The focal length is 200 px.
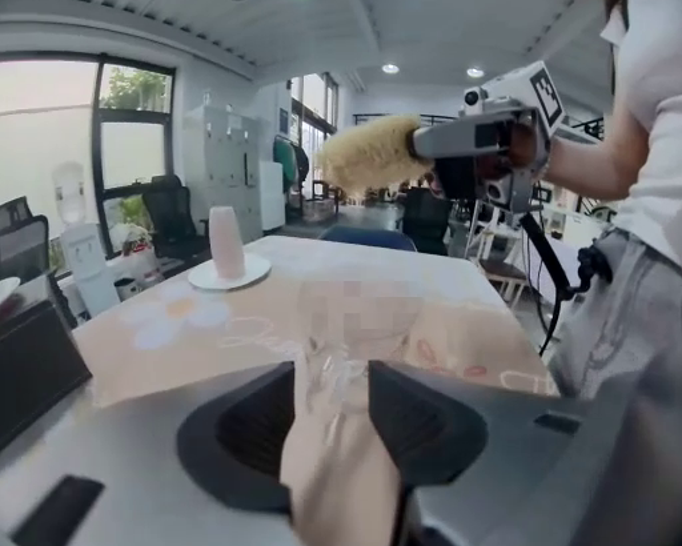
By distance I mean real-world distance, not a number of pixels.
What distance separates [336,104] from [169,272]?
17.071 ft

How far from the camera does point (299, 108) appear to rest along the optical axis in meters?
3.309

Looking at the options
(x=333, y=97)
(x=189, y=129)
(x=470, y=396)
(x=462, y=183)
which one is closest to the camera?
(x=470, y=396)

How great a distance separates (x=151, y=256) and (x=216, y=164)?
1155mm

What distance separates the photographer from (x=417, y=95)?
356.6 cm

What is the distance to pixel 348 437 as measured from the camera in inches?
4.92

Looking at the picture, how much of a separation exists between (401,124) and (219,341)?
0.279 meters

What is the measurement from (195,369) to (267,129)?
333.4cm

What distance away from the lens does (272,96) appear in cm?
253.7

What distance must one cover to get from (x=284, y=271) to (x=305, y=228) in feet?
8.992

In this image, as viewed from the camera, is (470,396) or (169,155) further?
(169,155)

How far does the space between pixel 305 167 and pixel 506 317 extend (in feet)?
12.424

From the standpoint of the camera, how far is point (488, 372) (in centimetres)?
17.4

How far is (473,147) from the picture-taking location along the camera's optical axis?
0.131 meters

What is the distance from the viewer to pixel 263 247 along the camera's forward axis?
0.512 m

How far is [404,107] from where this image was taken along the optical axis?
3796 mm

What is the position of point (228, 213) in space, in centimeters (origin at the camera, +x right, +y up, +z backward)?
(-19.4, 10.2, -31.0)

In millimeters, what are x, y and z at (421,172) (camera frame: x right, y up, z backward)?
(69, 84, -152)

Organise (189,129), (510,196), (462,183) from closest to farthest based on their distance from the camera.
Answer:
(510,196)
(462,183)
(189,129)

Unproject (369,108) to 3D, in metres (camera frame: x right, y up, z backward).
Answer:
(0.741, 4.010, -4.028)

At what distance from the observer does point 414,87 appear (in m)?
3.490

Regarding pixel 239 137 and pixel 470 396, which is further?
pixel 239 137

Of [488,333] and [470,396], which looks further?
[488,333]
